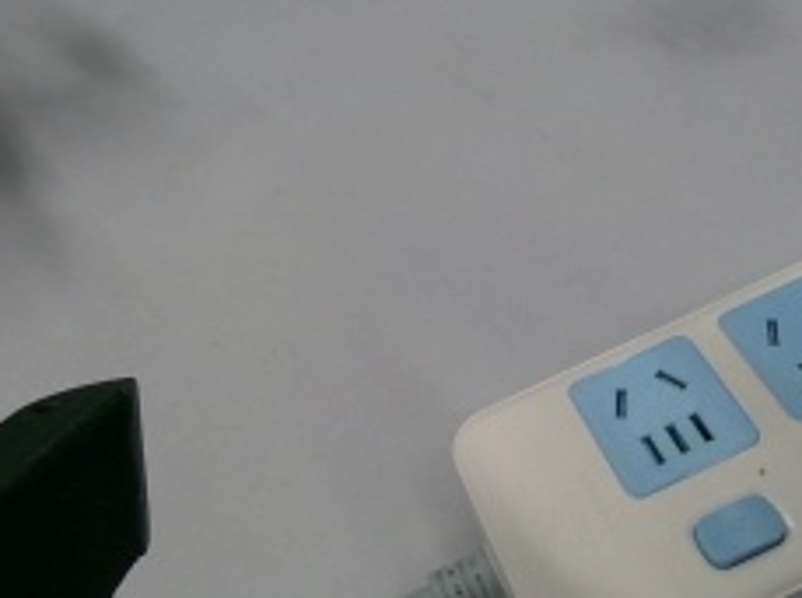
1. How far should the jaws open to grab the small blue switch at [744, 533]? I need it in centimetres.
1.2 centimetres
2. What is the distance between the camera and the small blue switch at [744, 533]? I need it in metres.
0.164 metres
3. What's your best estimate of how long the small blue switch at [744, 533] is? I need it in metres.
0.020 metres
